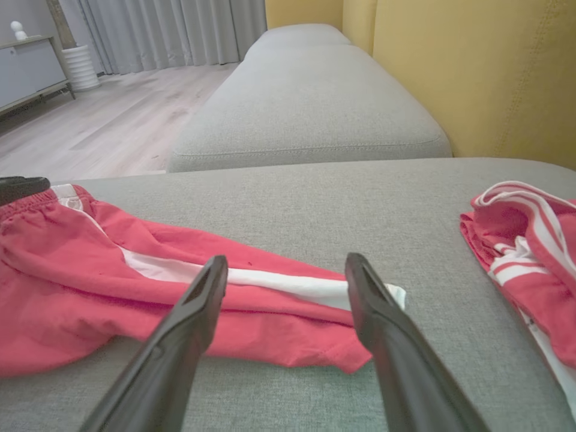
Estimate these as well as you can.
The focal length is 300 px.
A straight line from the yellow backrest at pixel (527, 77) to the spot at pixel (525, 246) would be 38 cm long.
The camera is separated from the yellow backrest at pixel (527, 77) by 44 cm.
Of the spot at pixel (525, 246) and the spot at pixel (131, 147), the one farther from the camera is the spot at pixel (131, 147).
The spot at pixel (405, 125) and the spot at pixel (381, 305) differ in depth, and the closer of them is the spot at pixel (381, 305).
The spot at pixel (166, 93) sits 240 cm from the camera.
